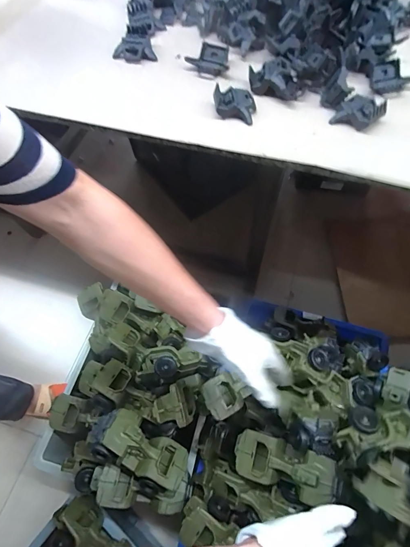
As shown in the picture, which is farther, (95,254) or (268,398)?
(268,398)

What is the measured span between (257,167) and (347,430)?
1.737ft

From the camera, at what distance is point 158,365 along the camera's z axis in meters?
0.63

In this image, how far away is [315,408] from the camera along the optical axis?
579 millimetres

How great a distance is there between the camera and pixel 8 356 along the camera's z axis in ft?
3.37

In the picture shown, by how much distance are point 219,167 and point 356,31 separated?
0.35 metres

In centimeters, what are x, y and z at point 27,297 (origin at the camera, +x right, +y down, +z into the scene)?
(-60.3, 8.2, 111.3)

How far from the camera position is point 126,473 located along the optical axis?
25.38 inches

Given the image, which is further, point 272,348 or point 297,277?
point 297,277

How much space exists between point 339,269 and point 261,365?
2.547 feet

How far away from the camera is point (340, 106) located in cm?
40.2

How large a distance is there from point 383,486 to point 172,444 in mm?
375

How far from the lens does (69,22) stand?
23.91 inches

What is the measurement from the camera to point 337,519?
1.243 ft

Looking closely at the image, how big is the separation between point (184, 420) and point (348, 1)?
2.386 feet

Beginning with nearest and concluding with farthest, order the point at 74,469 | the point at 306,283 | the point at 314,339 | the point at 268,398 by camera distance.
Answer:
the point at 268,398
the point at 74,469
the point at 314,339
the point at 306,283

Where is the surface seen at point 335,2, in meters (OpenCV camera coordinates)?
(0.192, -0.400, 0.448)

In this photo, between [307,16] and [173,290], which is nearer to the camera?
[173,290]

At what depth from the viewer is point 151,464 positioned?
1.979ft

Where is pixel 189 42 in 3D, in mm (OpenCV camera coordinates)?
(-24, -368, 496)

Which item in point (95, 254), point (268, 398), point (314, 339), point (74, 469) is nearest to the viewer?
point (95, 254)

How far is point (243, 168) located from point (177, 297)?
1.436 ft

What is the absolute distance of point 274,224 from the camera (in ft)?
3.79
